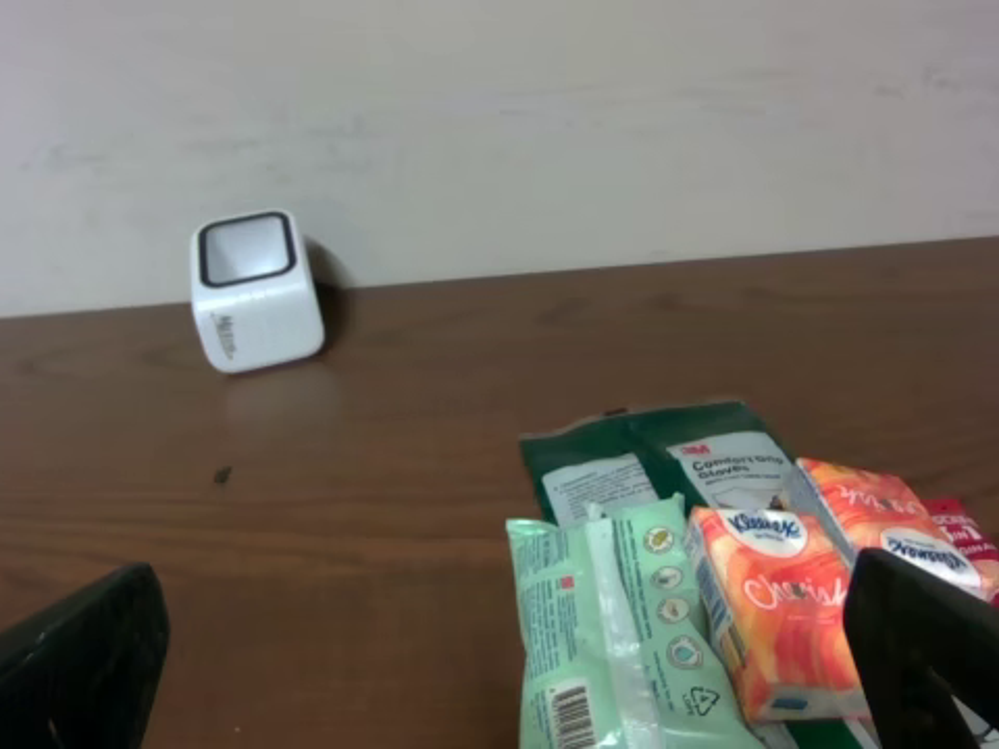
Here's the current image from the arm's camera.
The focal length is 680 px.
Q1. How do I reposition the tool tip sideways and up or down so it's aimed at the pale green wipes packet at (x=627, y=687) in cm? Round it.
A1. Right 5 cm / down 13 cm.

Q2. What lateral offset do the fingertips have to make up to be aligned with the small orange packet at (x=871, y=512) in cm? Round it.
A2. Right 15 cm.

Q3. How far ahead of your fingertips is the small orange packet at (x=871, y=512), counting only the way the gripper faces in cm? Round it.
A3. 16 cm.

Q4. Advance the TCP 22 cm along its approach direction: would it remain short of the pale green wipes packet at (x=627, y=687)? (yes/no)
A4. No.

